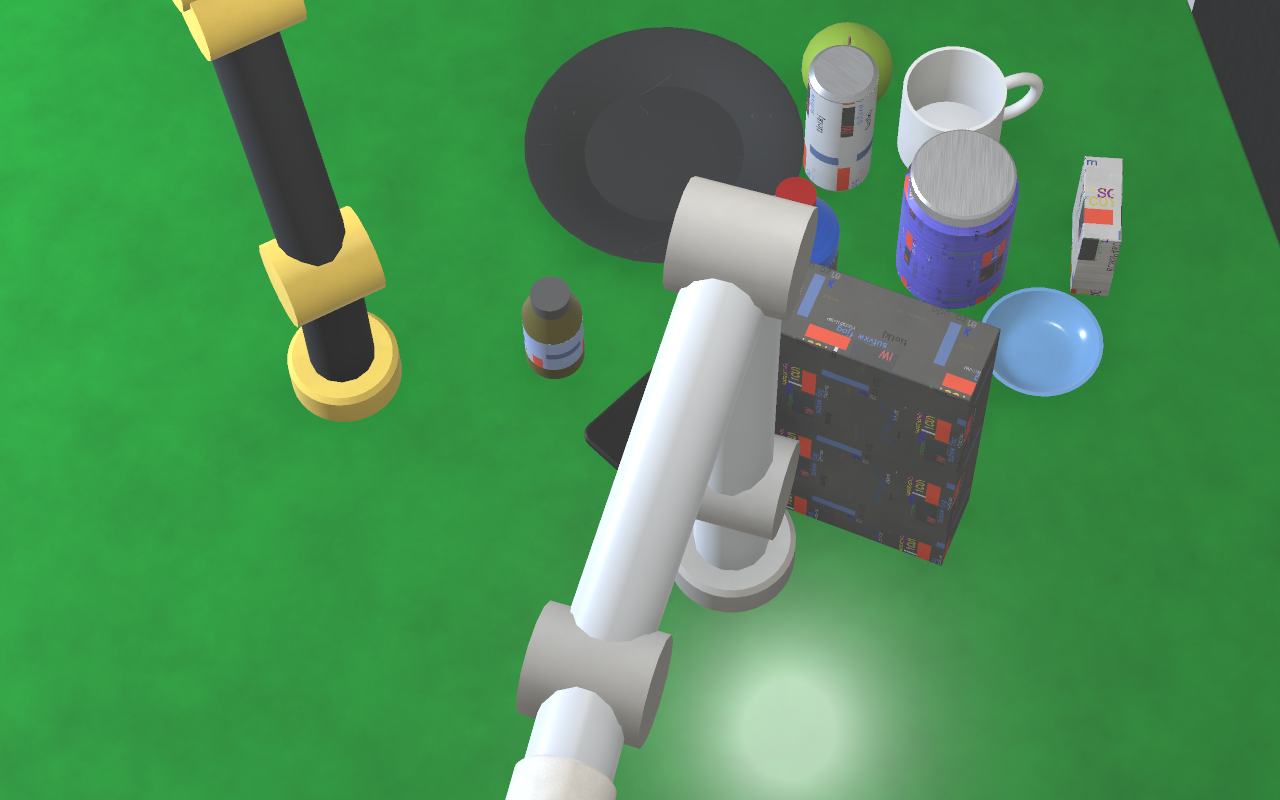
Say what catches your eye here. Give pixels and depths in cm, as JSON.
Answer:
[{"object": "jar", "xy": [957, 219], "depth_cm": 214.6}, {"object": "bowl", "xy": [1044, 341], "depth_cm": 224.3}]

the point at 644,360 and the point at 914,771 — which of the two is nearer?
the point at 914,771

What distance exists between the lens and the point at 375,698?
6.957 ft

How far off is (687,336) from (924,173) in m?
0.457

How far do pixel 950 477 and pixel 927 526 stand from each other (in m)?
0.089

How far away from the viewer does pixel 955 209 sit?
214.7cm

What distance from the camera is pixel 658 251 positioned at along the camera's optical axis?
7.457ft

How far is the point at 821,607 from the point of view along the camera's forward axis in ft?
7.045

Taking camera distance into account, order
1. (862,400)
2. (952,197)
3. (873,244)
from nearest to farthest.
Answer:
(862,400), (952,197), (873,244)

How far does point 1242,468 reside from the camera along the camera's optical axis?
7.198 ft

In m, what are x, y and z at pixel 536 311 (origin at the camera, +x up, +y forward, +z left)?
(0.066, 2.171, 0.077)

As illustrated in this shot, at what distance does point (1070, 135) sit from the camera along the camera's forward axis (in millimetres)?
2334

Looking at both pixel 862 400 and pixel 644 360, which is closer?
pixel 862 400

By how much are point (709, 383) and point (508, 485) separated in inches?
18.33

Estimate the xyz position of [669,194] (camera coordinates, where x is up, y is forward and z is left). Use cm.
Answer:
(16.3, 231.1, -2.3)

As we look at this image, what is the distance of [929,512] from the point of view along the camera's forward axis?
2.093m

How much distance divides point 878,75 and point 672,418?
54.1cm

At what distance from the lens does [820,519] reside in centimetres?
217.7
